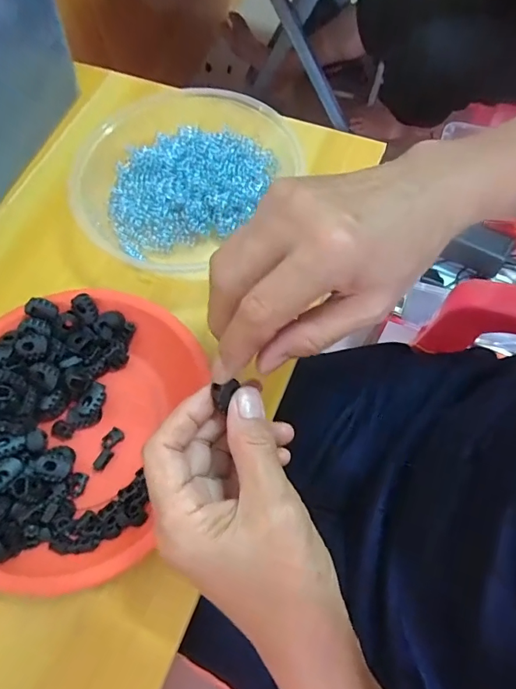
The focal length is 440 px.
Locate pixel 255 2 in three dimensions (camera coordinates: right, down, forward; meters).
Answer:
(-0.006, -0.839, 1.071)

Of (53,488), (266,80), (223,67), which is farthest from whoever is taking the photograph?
(223,67)

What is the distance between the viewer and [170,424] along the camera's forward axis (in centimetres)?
21.2

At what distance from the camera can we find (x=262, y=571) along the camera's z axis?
185 millimetres

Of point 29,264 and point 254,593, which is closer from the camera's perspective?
point 254,593

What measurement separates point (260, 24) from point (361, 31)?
27.2 cm

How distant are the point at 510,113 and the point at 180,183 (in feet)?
1.95

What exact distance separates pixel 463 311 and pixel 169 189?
290mm

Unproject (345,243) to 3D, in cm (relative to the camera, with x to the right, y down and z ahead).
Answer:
(3.7, -4.3, 18.5)

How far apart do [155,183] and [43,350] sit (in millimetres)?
173

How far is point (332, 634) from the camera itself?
18.6 cm

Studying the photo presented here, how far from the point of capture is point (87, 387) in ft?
0.99

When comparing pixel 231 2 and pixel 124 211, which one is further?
pixel 231 2

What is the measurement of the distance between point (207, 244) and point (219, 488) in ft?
0.70

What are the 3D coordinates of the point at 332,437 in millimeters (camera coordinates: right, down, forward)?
(72, 89, 418)

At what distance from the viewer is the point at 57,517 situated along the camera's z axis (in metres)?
0.28

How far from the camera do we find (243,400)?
0.23 metres

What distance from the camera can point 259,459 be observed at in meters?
0.21

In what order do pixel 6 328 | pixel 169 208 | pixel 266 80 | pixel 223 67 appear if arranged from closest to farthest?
pixel 6 328, pixel 169 208, pixel 266 80, pixel 223 67

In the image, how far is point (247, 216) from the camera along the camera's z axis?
14.54 inches

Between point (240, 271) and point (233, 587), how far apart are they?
13.8 centimetres

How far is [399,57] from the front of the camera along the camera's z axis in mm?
1053

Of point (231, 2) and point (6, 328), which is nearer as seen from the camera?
point (6, 328)
